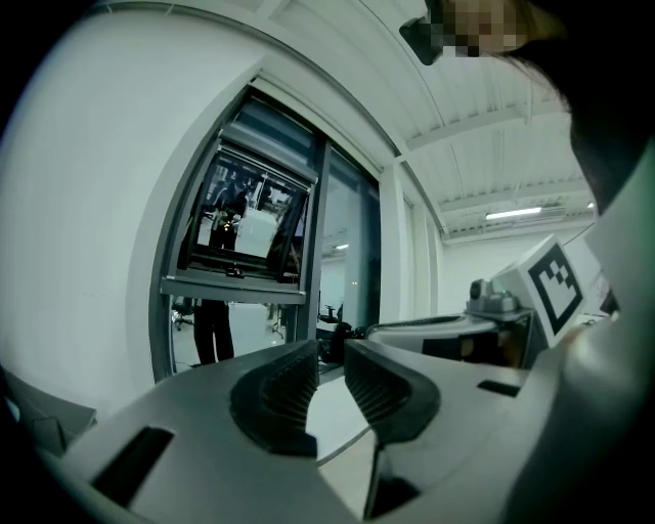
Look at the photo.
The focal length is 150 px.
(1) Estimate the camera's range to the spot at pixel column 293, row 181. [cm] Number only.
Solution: 93.5
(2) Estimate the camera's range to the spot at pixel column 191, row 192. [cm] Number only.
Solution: 52.9
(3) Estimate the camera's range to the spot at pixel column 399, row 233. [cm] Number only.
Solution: 142.9
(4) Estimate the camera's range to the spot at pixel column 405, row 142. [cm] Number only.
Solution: 137.5
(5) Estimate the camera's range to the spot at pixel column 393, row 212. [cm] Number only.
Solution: 150.7
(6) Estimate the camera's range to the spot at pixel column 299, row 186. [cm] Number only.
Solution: 97.0
